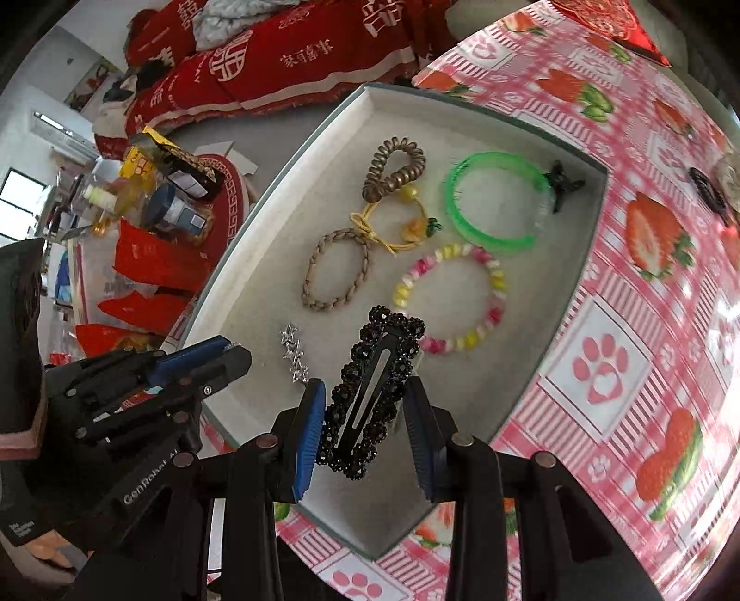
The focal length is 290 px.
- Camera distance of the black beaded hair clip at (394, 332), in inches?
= 5.0
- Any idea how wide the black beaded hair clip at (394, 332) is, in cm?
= 2.6
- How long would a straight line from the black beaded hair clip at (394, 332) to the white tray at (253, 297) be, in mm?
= 136
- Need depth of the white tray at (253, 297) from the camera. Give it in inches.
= 8.5
